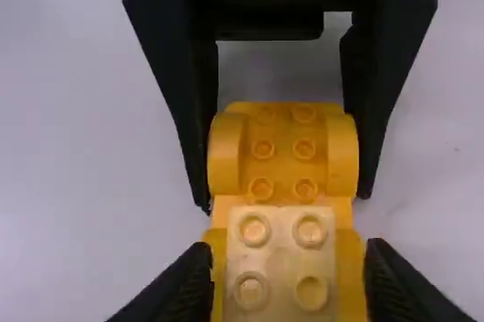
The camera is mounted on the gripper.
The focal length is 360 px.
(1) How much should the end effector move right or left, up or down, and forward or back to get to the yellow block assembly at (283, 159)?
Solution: 0.003 m left, 0.004 m up, 0.046 m forward
